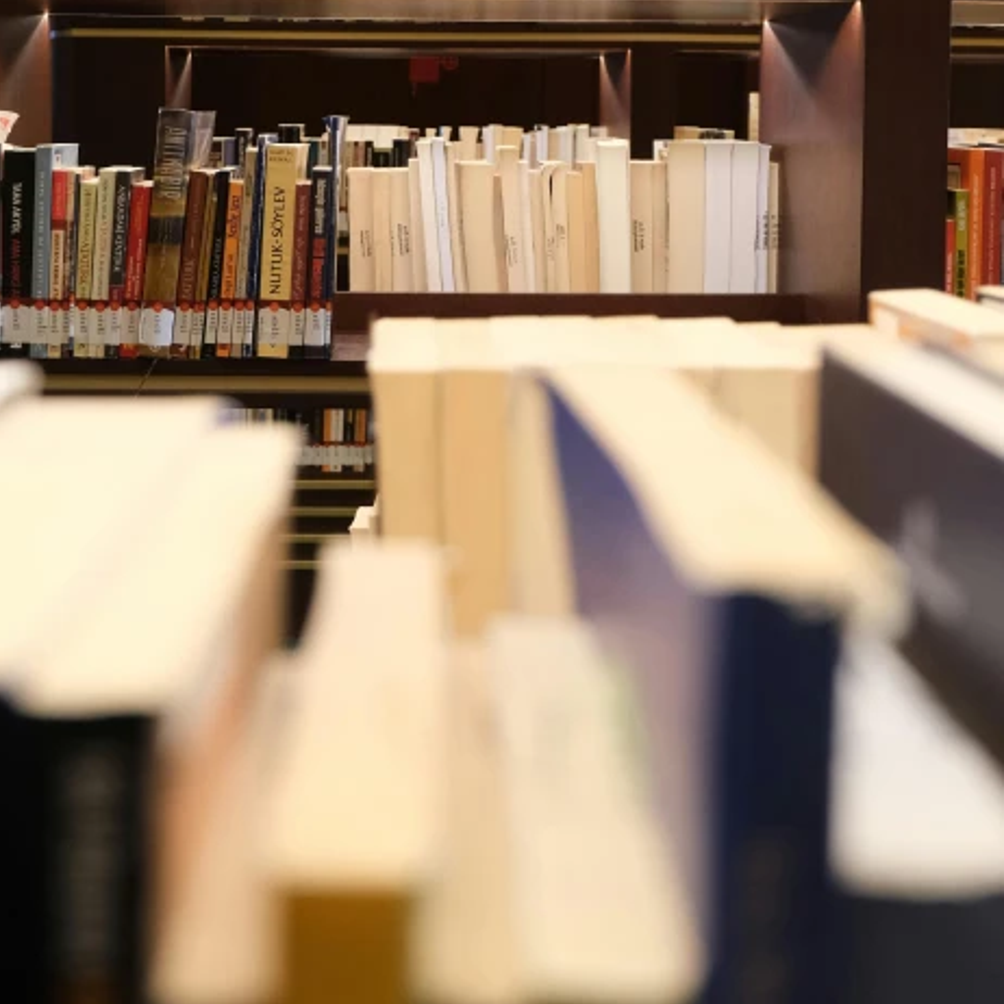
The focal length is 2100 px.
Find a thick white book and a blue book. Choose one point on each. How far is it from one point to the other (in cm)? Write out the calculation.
Thick white book: pixel (718, 214), depth ≈ 222.9 cm
Blue book: pixel (42, 224), depth ≈ 213.4 cm
Offset in the image plane ≈ 70.0 cm
Depth offset = 222.9 - 213.4 = 9.5 cm
Straight-line distance = √(offset in the image plane² + depth offset²) = √(70.0² + 9.5²) = 70.6 cm
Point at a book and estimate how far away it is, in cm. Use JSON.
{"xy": [166, 227], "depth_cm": 215.3}
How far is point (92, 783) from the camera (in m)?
0.932
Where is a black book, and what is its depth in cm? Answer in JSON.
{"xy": [16, 251], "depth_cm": 213.0}
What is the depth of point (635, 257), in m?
2.224
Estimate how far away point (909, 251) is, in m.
2.107
